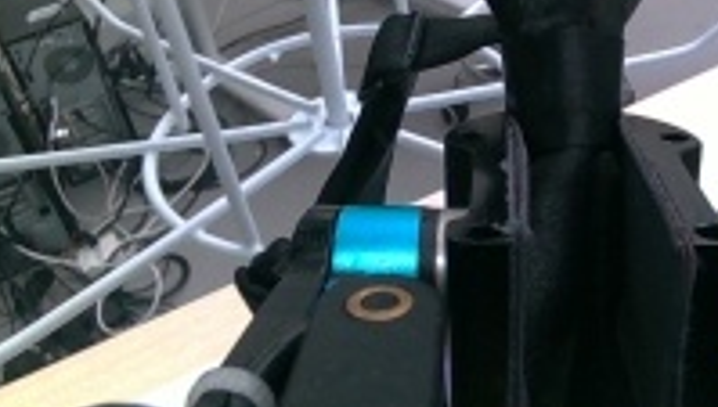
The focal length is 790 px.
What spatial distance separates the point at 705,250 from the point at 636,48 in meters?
1.885

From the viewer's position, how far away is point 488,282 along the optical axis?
0.237ft

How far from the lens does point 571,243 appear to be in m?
0.083

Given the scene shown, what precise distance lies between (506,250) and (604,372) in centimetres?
2.5

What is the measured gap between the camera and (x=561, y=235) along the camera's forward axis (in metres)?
0.083

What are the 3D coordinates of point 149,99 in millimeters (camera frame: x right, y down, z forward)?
(-467, -242, 1877)

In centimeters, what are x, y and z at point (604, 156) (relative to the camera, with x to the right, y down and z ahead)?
(2.8, -0.5, 8.6)

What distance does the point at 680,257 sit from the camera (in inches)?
2.69

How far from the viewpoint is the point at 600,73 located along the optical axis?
8.4 centimetres

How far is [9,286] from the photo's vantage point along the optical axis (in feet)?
4.786

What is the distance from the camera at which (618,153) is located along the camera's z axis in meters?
0.086

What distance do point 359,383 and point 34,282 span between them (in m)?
1.520

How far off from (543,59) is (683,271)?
29 millimetres

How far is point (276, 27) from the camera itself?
6.923 feet

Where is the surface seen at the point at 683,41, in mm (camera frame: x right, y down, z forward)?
(786, -392, 1783)

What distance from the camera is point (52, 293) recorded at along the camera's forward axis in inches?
57.48

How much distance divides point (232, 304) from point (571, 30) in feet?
1.351
